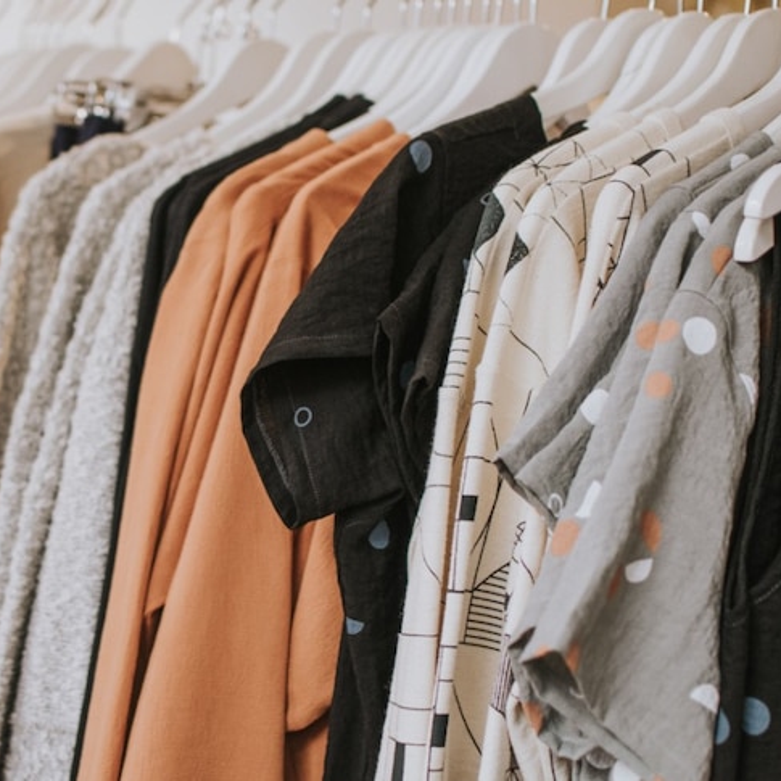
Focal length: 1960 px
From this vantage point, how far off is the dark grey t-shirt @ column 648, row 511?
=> 115.9cm
